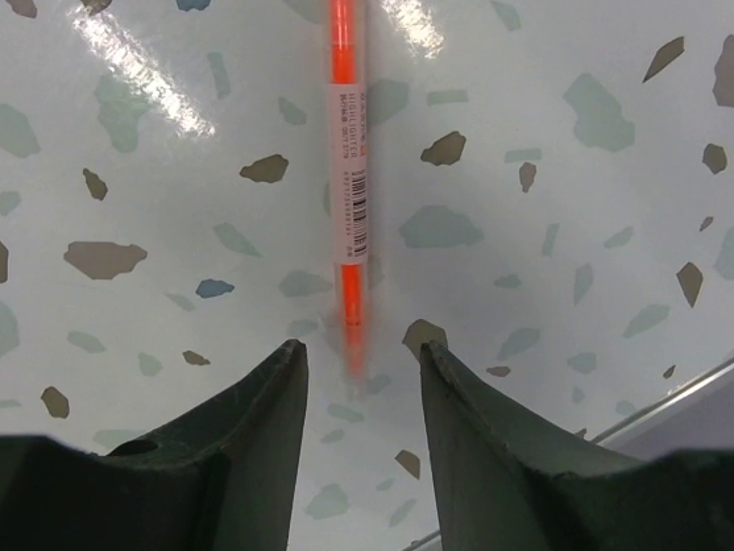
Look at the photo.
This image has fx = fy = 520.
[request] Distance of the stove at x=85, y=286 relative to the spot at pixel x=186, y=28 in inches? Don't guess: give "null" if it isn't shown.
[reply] null
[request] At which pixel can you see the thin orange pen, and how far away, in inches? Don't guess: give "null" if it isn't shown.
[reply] x=347, y=164, 5.3 in
